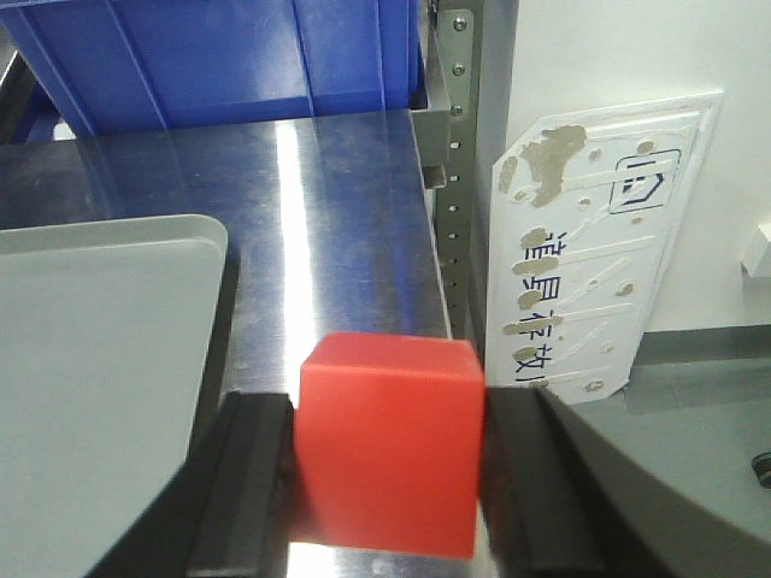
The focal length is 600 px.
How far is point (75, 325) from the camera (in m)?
0.362
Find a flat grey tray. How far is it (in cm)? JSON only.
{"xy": [98, 363], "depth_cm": 34.1}
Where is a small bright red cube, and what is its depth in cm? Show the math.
Position in the image: (388, 435)
Edges: (379, 550), (395, 335)
Size in pixels = √((395 - 379)² + (550 - 335)²) = 216 px
Physical size ≈ 3.8 cm
Depth = focal length · physical size / size in pixels = 600 · 3.8 / 216 = 10.6 cm
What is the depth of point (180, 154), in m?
0.495
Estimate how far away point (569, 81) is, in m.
0.735
